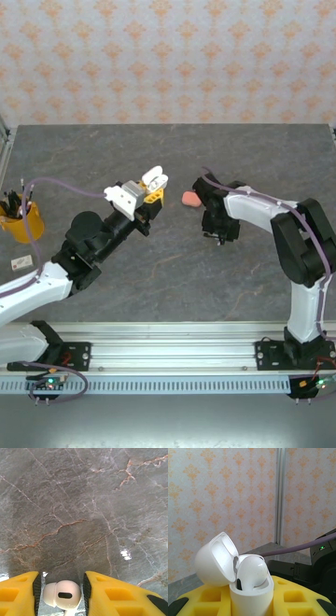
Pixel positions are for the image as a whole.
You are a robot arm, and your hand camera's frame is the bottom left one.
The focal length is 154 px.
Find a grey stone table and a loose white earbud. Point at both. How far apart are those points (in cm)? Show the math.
Grey stone table: pixel (60, 498), depth ≈ 8.0 cm
Loose white earbud: pixel (61, 595), depth ≈ 8.3 cm
Gap across the image ≈ 5.2 cm
Depth gap = 8.3 − 8.0 = 0.3 cm
Total distance = √(gap across the image² + depth gap²) = √(5.2² + 0.3²) = 5.2 cm
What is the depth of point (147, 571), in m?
0.094
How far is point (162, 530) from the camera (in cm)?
8.7
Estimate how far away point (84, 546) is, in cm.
8.8
